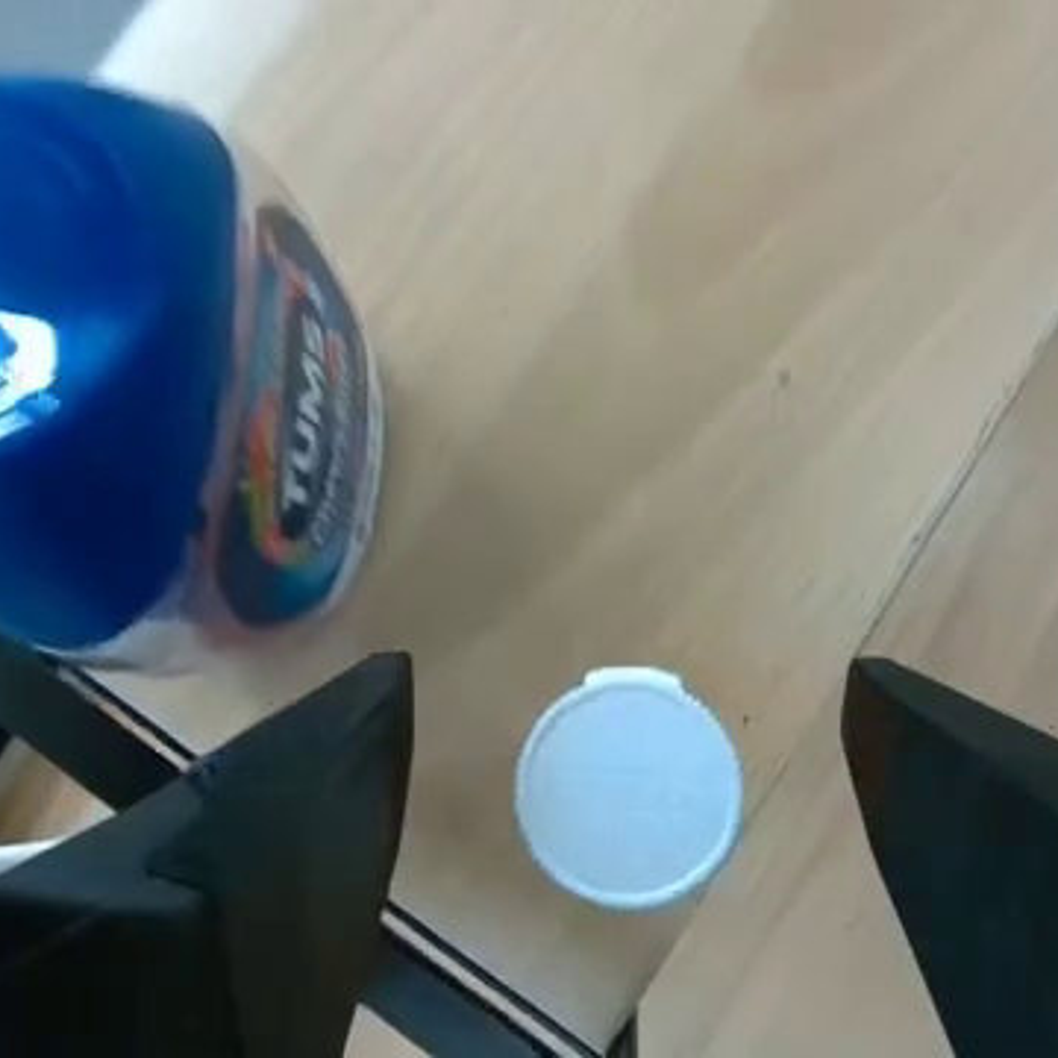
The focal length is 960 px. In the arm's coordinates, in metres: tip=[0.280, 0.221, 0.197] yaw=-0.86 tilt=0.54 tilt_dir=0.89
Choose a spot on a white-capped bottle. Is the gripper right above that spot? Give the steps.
White-capped bottle: at (630, 786)
Where the gripper would land: (650, 702)
Gap right in the picture ≈ -0.003 m
Gap up in the picture ≈ -0.009 m
Picture right, in the arm's axes = (cos(yaw), sin(yaw)) = (cos(-0.86), sin(-0.86)) = (0.652, -0.758)
Picture up, in the arm's axes = (-sin(yaw), cos(yaw)) = (0.758, 0.652)
Move = gap right * picture right + gap up * picture up = -0.003 * (0.652, -0.758) + (-0.009) * (0.758, 0.652) = (-0.009, -0.004) m
Goal = tip + move = (0.280, 0.221) + (-0.009, -0.004) = (0.271, 0.217) m
Distance to move = sqrt((-0.009)^2 + (-0.004)^2) = 0.010 m
Lined up (within 0.02 m)? 0.010 < 0.02, so yes
